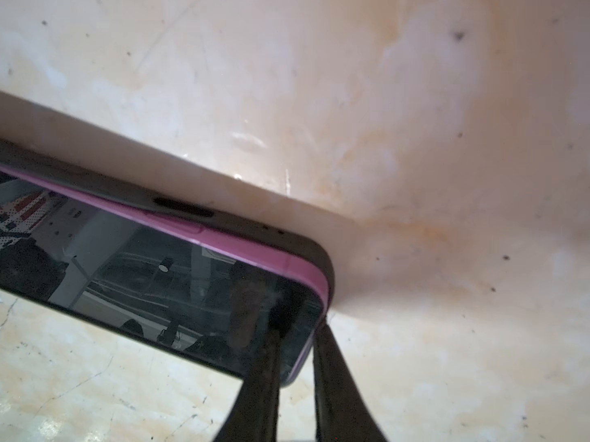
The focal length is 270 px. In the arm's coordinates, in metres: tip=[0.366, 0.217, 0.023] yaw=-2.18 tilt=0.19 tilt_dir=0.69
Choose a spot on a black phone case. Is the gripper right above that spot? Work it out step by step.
Black phone case: pixel (25, 155)
Spot straight below the gripper: (294, 344)
Gap right in the image: about -0.089 m
Gap up in the image: about 0.058 m
Image right, in the arm's axes = (cos(yaw), sin(yaw)) = (cos(-2.18), sin(-2.18)) = (-0.572, -0.820)
Image up, in the arm's axes = (-sin(yaw), cos(yaw)) = (0.820, -0.572)
Move = gap right * image right + gap up * image up = -0.089 * (-0.572, -0.820) + 0.058 * (0.820, -0.572) = (0.098, 0.040) m
Target = tip + move = (0.366, 0.217) + (0.098, 0.040) = (0.464, 0.257) m
Length of the move = sqrt(0.098^2 + 0.040^2) = 0.106 m
Lined up (within 0.02 m)? 0.106 >= 0.02, so no
